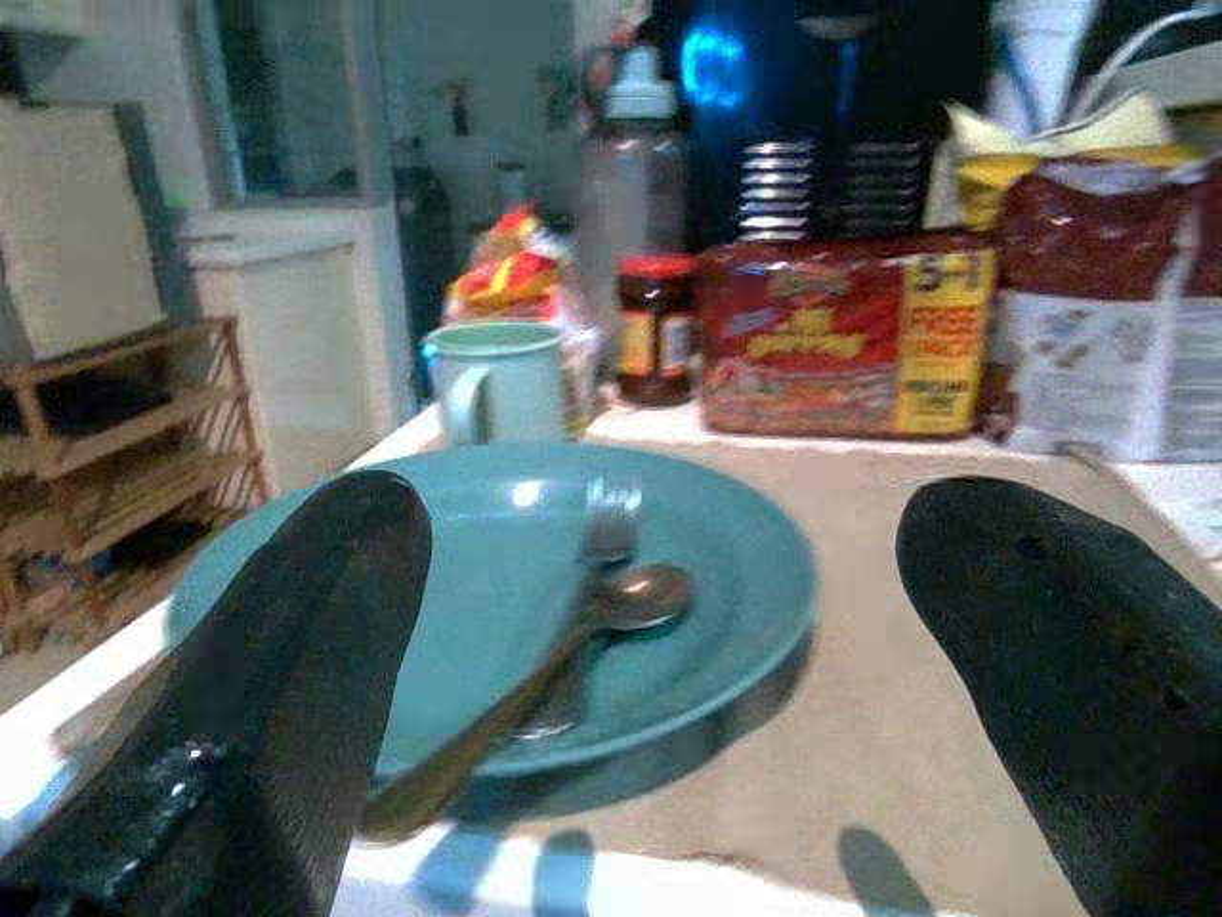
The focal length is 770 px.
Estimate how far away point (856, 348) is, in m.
0.48
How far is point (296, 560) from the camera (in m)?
0.07
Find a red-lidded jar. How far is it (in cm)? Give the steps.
Pixel: (655, 281)
Endpoints: (657, 255), (657, 404)
Size in the image = 404 - 255 = 149 px
Actual size ≈ 10.7 cm
Depth = focal length * actual size / size in the image = 770 * 10.7 / 149 = 55.3 cm
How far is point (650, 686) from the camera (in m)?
0.25
